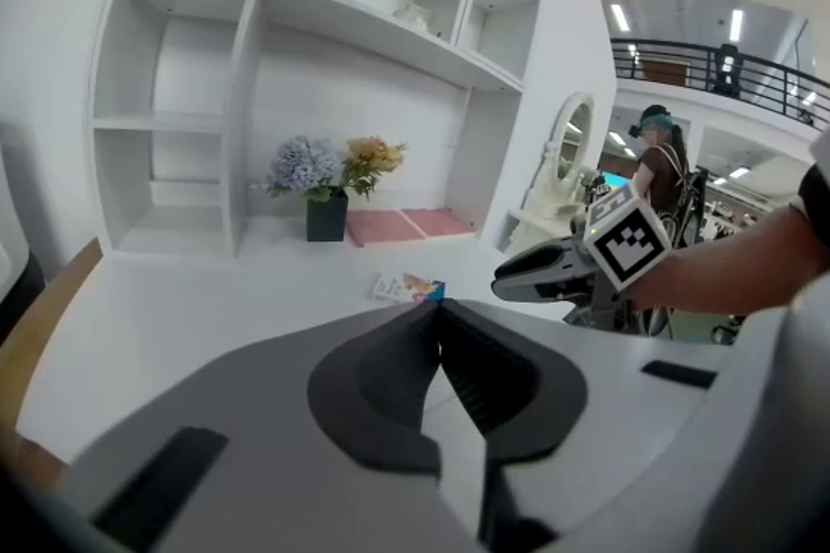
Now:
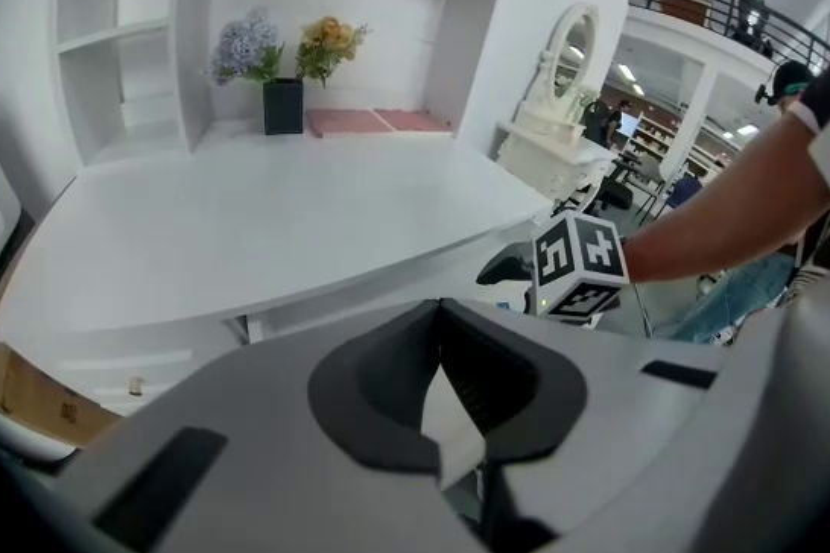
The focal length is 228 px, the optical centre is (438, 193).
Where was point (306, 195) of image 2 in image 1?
hidden
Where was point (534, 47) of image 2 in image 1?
[539, 139]
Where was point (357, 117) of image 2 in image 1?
[389, 220]
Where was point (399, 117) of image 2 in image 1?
[425, 217]
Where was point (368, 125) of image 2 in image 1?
[402, 231]
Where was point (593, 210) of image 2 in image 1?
hidden
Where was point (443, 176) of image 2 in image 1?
[479, 289]
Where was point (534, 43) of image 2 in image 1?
[539, 135]
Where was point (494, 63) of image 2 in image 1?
[506, 159]
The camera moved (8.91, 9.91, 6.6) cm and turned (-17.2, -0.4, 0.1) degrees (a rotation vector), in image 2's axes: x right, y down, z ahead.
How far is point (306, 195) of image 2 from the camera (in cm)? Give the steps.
Match in image 1: hidden, so can't triangulate
Depth ≈ 32.0 cm
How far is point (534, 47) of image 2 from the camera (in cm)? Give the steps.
Match in image 1: (539, 139)
Lens distortion: too large to triangulate
Depth ≈ 102.5 cm
